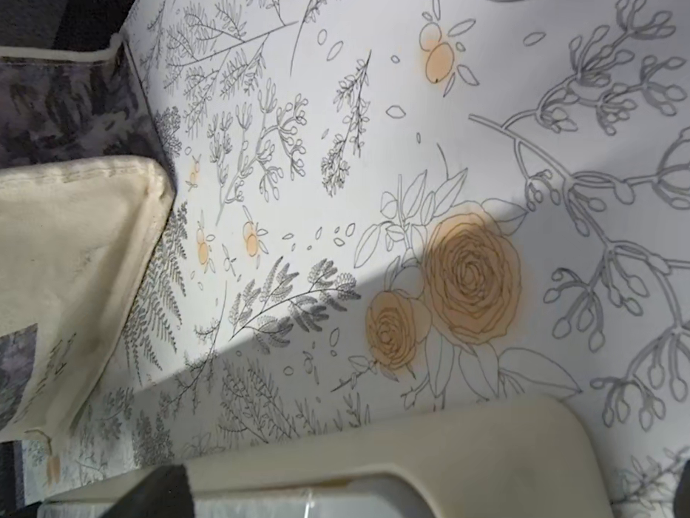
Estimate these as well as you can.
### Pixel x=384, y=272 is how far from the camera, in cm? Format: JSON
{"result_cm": 19}

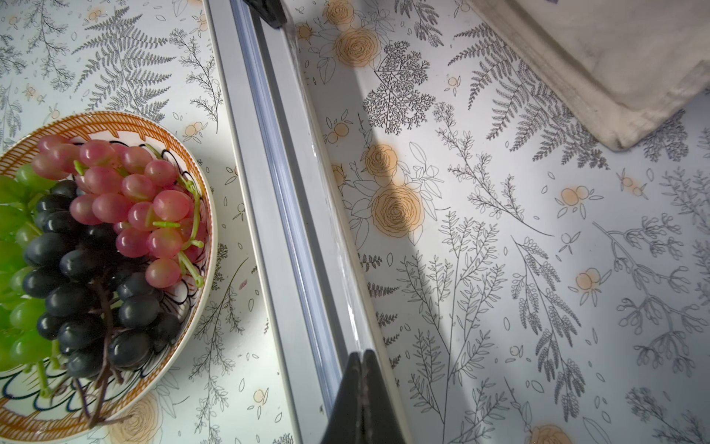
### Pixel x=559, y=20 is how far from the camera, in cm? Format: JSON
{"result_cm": 16}

